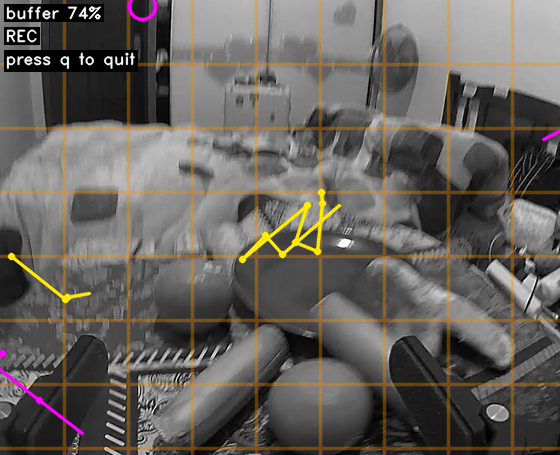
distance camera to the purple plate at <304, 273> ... 36.0 cm
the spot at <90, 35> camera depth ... 201.6 cm
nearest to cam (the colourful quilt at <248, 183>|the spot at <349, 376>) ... the spot at <349, 376>
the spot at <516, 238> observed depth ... 88.6 cm
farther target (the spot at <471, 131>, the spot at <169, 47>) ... the spot at <169, 47>
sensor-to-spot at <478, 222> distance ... 80.6 cm
